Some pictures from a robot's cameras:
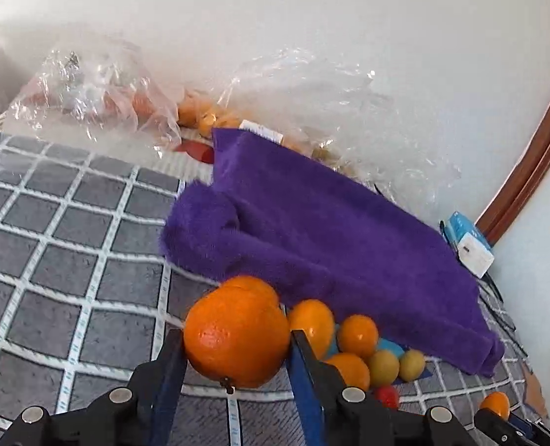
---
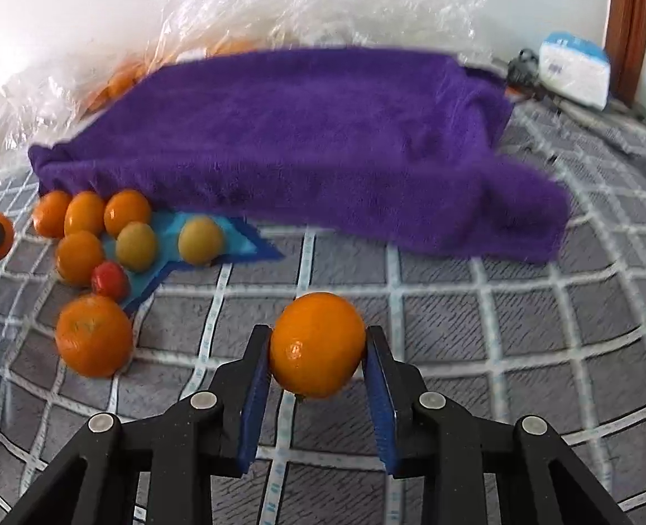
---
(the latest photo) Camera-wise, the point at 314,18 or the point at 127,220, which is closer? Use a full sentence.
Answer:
From the camera's viewpoint, the closer of the point at 314,18 and the point at 127,220 is the point at 127,220.
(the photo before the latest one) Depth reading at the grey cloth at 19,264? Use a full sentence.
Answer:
The grey cloth at 19,264 is at a depth of 0.129 m.
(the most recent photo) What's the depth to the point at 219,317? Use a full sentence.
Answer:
From the lens, the point at 219,317 is about 0.158 m away.
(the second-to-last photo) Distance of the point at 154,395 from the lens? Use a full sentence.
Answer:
The point at 154,395 is at a depth of 0.068 m.
